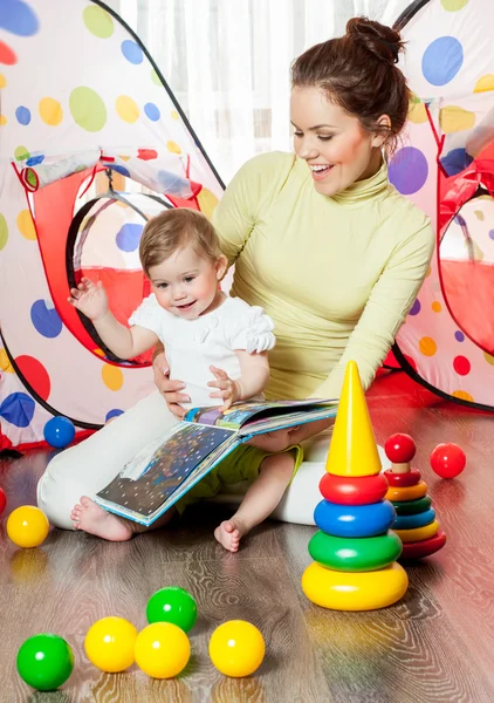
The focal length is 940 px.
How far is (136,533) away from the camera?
1.62 metres

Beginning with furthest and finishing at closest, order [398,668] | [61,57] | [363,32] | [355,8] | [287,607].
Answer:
[355,8]
[61,57]
[363,32]
[287,607]
[398,668]

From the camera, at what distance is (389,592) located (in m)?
1.25

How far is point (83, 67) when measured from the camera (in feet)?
7.61

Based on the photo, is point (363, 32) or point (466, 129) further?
point (466, 129)

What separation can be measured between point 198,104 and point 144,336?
166 cm

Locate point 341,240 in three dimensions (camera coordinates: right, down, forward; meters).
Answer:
(0.17, -0.20, 1.70)

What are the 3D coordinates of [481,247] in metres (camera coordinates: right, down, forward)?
(0.64, -0.28, 2.58)

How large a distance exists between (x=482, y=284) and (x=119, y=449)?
133cm

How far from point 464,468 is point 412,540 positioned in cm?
61

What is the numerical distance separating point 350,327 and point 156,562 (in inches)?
23.0

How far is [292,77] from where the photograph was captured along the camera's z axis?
1624mm

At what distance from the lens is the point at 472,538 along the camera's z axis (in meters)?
1.58

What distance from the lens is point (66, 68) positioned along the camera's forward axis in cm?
229

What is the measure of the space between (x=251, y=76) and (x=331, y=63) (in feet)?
5.48

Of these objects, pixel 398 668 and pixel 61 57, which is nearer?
pixel 398 668

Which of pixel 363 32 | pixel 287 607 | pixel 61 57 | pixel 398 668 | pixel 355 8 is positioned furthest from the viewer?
pixel 355 8

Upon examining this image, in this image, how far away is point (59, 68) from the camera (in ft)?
7.46

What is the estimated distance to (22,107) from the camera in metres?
2.23

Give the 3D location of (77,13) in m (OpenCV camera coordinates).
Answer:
(-0.42, -0.83, 2.31)

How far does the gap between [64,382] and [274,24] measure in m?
1.53

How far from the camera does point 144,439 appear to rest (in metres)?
1.67
